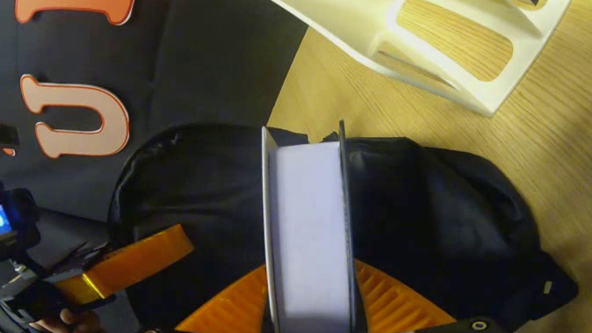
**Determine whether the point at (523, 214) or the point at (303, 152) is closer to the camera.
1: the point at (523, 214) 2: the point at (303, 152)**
2

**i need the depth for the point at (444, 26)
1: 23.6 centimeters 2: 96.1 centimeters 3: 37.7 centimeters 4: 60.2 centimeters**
1

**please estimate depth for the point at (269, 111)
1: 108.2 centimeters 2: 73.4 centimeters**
2

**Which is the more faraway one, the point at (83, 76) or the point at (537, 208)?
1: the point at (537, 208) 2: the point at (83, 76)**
2

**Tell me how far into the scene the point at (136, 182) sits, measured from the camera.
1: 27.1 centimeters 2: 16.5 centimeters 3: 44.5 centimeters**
2

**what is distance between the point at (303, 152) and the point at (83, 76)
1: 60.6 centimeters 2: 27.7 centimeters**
1

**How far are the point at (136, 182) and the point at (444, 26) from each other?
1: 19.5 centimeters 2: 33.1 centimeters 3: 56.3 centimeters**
2

